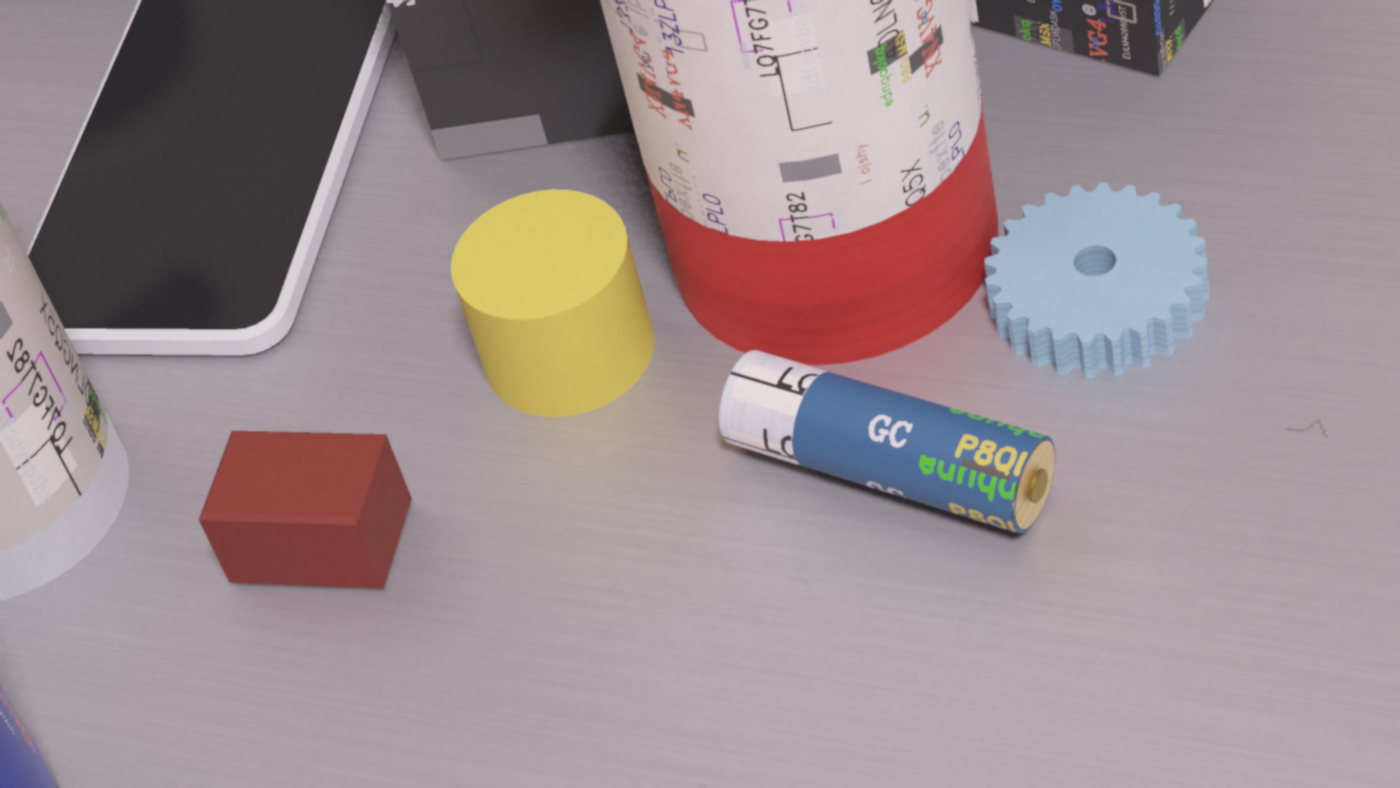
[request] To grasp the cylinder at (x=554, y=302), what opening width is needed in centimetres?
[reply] Around 3.9 cm
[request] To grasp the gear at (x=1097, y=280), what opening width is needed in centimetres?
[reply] Around 4.8 cm
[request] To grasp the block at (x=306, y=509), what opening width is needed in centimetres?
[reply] Around 4.5 cm
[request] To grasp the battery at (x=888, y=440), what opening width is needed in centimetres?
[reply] Around 2.1 cm
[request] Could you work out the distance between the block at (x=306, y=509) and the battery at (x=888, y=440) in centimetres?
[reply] Around 12.3 cm
